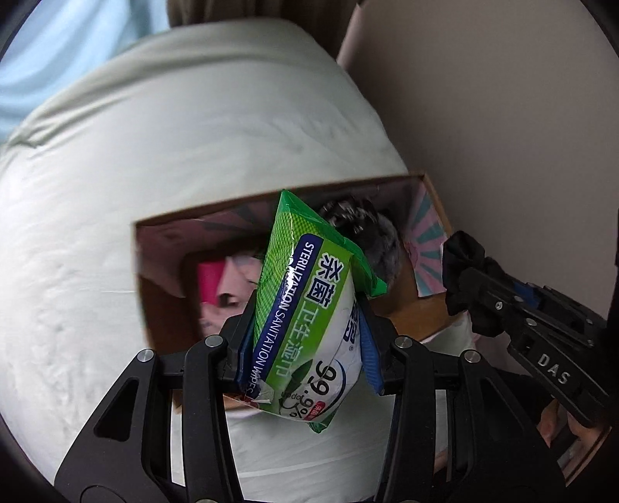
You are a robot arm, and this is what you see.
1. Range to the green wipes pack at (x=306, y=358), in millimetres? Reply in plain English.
Looking through the camera, the green wipes pack at (x=306, y=358) is about 86 mm away.
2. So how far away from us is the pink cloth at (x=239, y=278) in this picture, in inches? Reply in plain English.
Relative to the camera, the pink cloth at (x=239, y=278) sits at a depth of 8.3 in.
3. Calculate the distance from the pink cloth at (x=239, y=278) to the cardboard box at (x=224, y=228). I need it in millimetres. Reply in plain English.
The distance of the pink cloth at (x=239, y=278) from the cardboard box at (x=224, y=228) is about 55 mm.
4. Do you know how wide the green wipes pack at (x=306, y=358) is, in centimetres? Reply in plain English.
The estimated width of the green wipes pack at (x=306, y=358) is 4.4 cm.
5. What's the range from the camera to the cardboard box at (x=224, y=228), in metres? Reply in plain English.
Looking through the camera, the cardboard box at (x=224, y=228) is about 0.229 m away.
